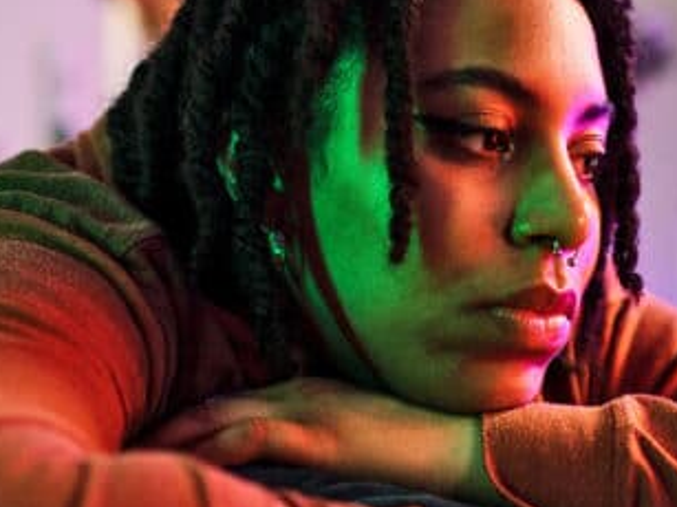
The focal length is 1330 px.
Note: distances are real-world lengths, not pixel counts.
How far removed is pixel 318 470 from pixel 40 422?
0.22 m

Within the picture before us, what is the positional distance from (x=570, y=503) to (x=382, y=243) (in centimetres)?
21

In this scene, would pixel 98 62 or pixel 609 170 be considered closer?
pixel 609 170

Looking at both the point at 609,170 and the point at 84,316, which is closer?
the point at 84,316

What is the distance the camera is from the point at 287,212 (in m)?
0.93

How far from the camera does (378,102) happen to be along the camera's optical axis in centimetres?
88

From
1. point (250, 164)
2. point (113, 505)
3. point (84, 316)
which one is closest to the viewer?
point (113, 505)

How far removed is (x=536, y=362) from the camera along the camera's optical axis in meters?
0.88

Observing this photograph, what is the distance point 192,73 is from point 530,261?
0.91ft

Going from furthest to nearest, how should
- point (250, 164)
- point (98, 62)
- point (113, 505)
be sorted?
point (98, 62), point (250, 164), point (113, 505)

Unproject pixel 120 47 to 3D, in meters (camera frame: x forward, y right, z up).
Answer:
(3.14, -0.50, 0.48)

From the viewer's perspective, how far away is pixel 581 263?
91 cm

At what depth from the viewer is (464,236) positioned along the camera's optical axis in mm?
857

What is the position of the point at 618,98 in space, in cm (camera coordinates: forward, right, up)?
(105, 22, 12)

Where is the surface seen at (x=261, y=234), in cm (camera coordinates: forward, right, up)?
(92, -5, 1)

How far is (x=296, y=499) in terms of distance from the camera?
0.63m

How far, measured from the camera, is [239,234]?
3.05 feet

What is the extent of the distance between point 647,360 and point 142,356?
44 cm

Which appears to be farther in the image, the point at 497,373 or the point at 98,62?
the point at 98,62

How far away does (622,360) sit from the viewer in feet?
3.41

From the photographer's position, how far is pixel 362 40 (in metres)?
0.90

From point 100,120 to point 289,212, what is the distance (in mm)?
220

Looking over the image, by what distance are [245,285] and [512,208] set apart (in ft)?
0.65
